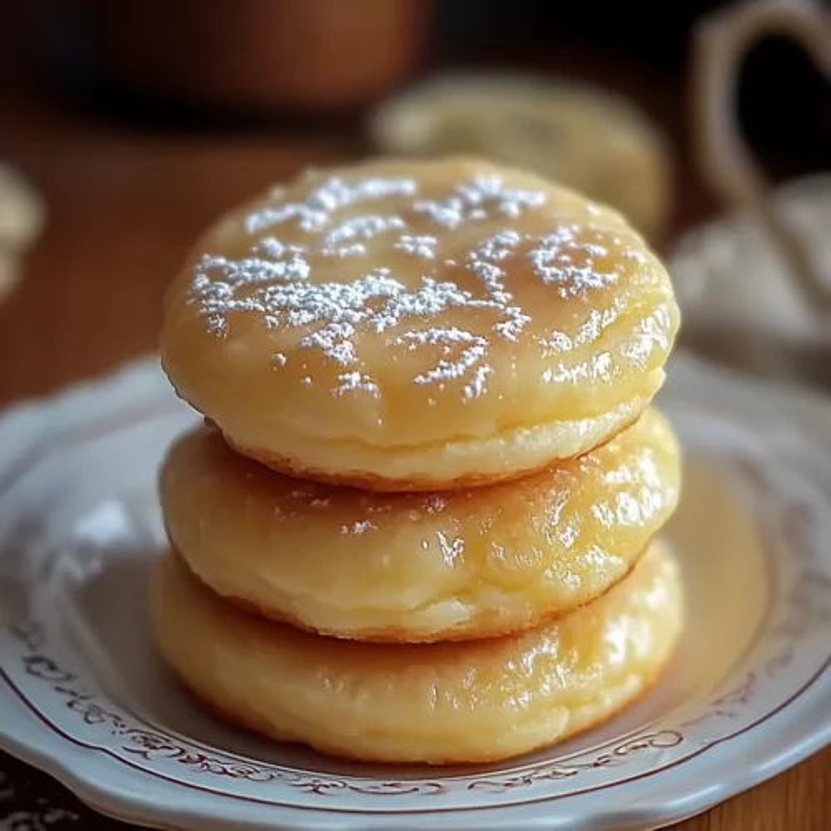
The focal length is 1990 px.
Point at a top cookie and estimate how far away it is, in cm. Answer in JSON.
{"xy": [421, 323], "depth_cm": 28.5}
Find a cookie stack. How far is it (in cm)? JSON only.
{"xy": [417, 464], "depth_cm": 27.6}
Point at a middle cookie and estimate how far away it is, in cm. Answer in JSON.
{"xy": [421, 539], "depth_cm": 28.2}
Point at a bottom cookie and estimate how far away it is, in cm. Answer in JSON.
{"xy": [422, 678], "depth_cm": 28.8}
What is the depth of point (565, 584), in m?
0.29
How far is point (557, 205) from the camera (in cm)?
31.7
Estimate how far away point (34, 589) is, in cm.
32.2
